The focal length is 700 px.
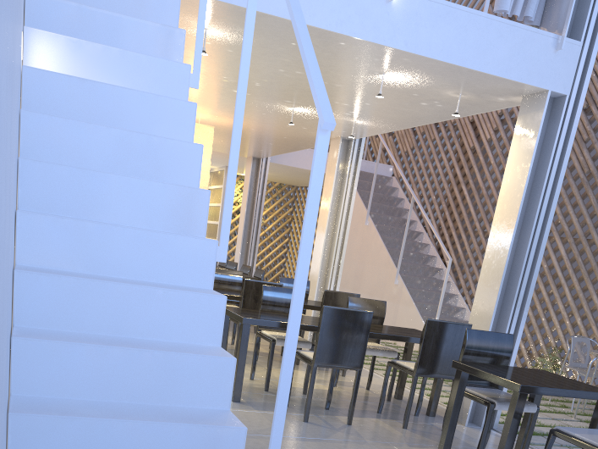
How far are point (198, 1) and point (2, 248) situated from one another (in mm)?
1891

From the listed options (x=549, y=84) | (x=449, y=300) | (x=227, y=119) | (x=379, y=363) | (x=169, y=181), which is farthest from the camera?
(x=449, y=300)

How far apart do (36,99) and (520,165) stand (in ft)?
6.12

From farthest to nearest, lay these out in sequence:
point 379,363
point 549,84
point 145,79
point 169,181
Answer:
point 379,363, point 549,84, point 145,79, point 169,181

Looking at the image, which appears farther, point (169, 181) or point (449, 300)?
point (449, 300)

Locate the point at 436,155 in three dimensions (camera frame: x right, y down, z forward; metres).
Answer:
(1.13, -0.51, 6.43)

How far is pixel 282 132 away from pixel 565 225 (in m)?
1.95

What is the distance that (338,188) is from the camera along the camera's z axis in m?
4.67

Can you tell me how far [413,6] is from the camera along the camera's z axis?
2.65 meters

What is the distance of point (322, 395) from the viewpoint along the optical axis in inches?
118

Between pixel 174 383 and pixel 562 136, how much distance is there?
84.3 inches

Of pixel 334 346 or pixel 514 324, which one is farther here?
pixel 514 324

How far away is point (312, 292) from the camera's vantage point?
15.1 feet

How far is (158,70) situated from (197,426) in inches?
39.1

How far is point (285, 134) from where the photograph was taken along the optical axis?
15.9 feet

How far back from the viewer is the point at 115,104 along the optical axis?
65.9 inches

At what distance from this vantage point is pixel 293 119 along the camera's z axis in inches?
167

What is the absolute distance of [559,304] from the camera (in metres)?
4.85

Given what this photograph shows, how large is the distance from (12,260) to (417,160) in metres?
5.83

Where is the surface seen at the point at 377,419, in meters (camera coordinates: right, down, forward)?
(0.32, 0.72, 2.68)

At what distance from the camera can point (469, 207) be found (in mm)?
5913

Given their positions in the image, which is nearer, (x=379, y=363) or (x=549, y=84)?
(x=549, y=84)

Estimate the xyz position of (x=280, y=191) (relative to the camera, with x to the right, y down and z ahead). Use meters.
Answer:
(-0.21, -0.33, 8.60)
